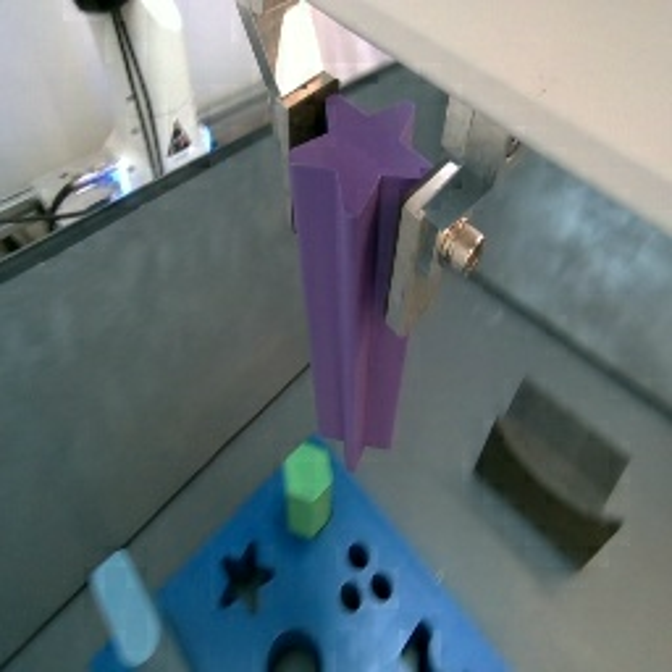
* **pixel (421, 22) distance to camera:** 7.5 centimeters
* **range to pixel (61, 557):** 36.2 centimeters
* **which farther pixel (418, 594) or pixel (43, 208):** pixel (43, 208)
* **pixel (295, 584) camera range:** 33.6 centimeters
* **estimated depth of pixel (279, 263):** 49.9 centimeters
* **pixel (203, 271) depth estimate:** 44.7 centimeters
